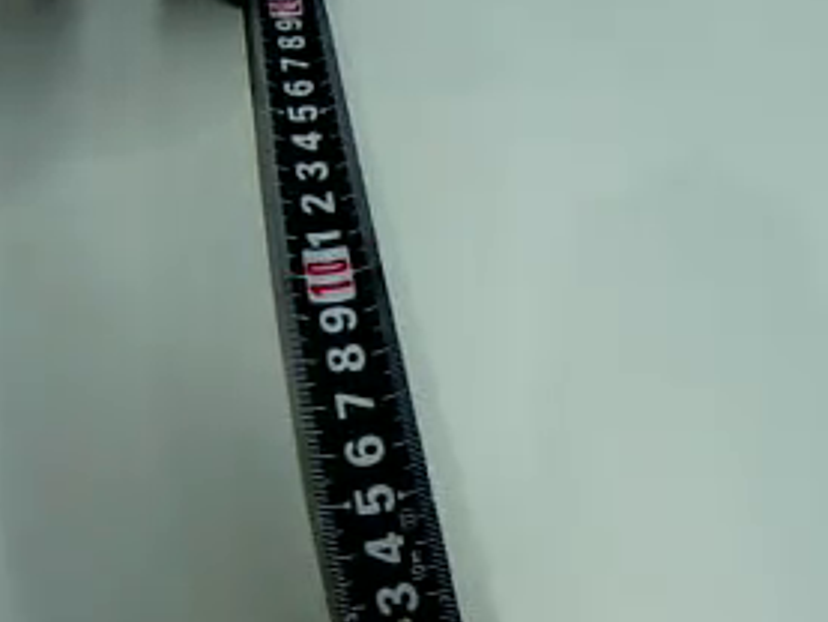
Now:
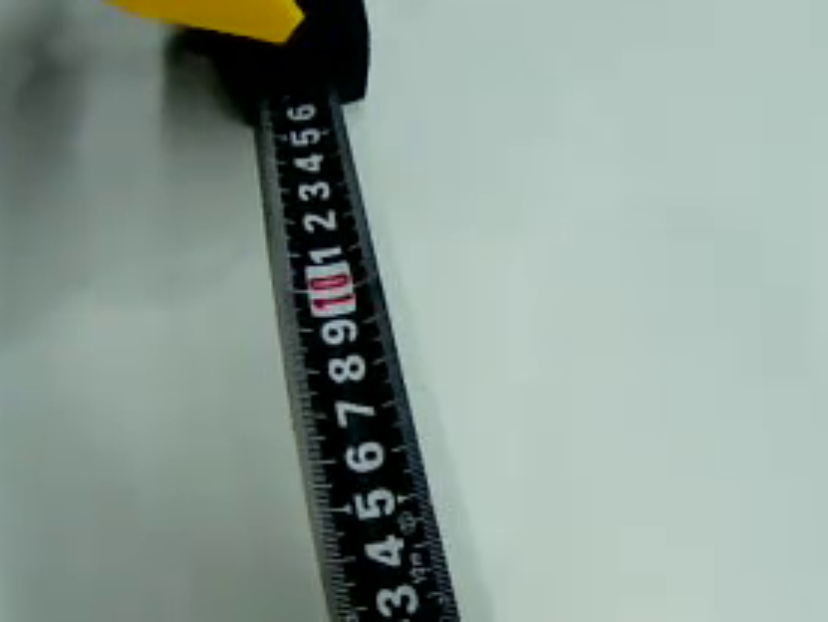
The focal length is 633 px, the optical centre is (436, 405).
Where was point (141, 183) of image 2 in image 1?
[138, 58]
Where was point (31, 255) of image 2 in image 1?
[34, 123]
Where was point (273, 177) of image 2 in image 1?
[254, 35]
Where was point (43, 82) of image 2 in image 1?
out of view
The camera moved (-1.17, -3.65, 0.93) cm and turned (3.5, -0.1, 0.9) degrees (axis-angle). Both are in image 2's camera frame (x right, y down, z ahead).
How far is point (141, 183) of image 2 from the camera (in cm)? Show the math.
In image 1: (138, 58)
Lens distortion: too large to triangulate
Estimated depth ≈ 16.8 cm
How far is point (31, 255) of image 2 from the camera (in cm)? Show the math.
In image 1: (34, 123)
Lens distortion: too large to triangulate
Estimated depth ≈ 16.3 cm
